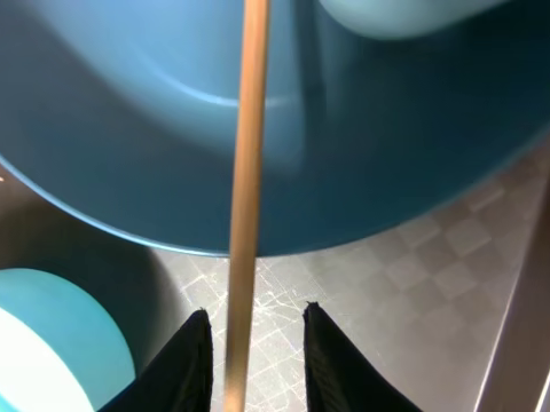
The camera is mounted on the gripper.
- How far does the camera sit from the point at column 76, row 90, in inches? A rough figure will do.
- 5 inches
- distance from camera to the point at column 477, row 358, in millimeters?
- 149 millimeters
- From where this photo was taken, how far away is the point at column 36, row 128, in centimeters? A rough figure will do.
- 12 centimeters
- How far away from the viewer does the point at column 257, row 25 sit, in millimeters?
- 96 millimeters
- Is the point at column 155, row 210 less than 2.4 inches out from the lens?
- nope
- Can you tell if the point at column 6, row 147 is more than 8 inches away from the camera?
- nope
